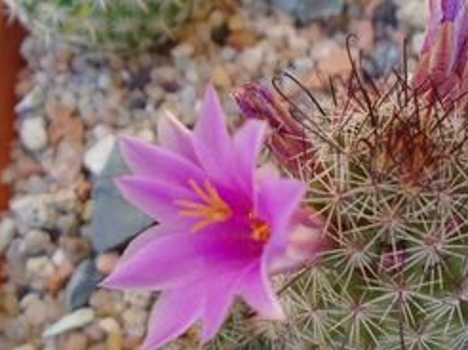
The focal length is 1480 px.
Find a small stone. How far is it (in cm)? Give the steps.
Location: (113, 210)
Endpoints: (113, 151), (115, 246)
Size in pixels = sqrt((115 - 113)^2 + (246 - 151)^2) = 95 px
True size: about 2.7 cm
Depth = focal length * true size / size in pixels = 1480 * 2.7 / 95 = 42.1 cm
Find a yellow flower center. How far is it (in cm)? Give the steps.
Location: (204, 206)
Endpoints: (177, 200), (229, 217)
Size in pixels = sqrt((229 - 177)^2 + (217 - 200)^2) = 55 px
True size: about 1.0 cm
Depth = focal length * true size / size in pixels = 1480 * 1.0 / 55 = 26.9 cm
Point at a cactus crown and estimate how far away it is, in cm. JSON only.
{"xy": [404, 236], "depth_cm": 30.7}
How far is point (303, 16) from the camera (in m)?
0.465
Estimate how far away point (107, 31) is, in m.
0.434
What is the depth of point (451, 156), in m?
0.310
